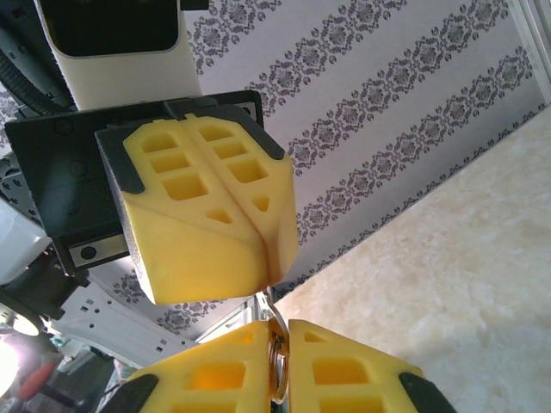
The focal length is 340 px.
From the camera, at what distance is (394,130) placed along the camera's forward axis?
68.8 cm

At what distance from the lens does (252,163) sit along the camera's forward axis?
4.07 inches

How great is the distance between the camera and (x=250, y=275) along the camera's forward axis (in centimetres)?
8.3

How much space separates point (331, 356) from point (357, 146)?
66.3cm

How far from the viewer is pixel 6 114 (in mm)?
575

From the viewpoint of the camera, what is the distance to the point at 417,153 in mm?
711

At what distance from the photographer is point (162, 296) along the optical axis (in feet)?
0.305

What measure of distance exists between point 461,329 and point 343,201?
36.7cm

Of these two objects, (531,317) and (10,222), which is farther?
(531,317)

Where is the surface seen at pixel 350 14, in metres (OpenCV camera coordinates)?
(0.134, -0.349, 0.598)

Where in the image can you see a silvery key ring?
[277, 366]

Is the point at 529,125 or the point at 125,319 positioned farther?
the point at 529,125

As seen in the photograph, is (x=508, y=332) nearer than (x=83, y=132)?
No

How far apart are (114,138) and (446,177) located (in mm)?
764

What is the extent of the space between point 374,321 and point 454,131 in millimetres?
438

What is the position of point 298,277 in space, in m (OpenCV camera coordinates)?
(0.053, 0.159, 0.802)

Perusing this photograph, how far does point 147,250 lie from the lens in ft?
0.286

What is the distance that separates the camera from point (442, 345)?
426 millimetres
